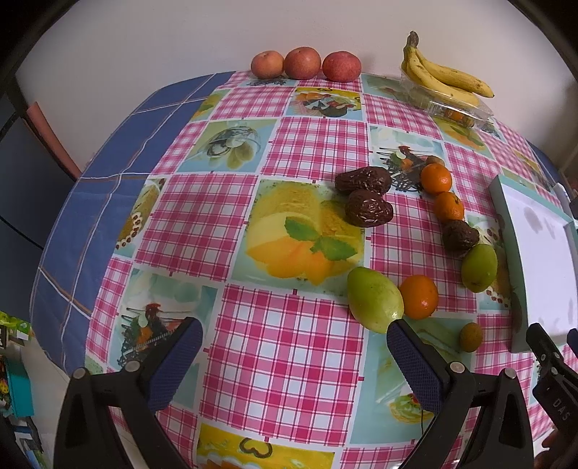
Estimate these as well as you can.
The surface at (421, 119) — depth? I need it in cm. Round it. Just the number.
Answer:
28
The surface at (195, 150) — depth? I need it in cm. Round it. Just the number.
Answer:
27
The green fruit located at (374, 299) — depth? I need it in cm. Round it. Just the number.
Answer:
14
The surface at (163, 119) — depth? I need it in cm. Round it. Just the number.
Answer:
34
